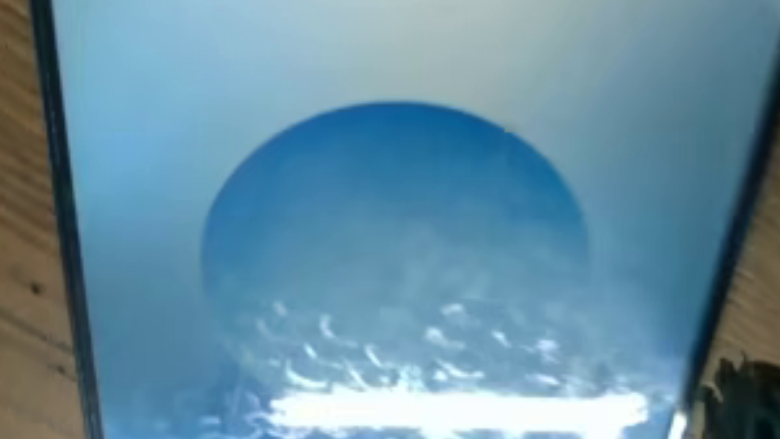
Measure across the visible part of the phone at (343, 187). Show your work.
Physical size ≈ 8.4 cm
Edge pixels: (55, 187), (755, 187)
Apparent size = 755 - 55 = 700 px
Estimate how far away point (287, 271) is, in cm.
10.5
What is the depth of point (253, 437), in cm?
11.7
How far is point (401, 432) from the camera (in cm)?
11.6
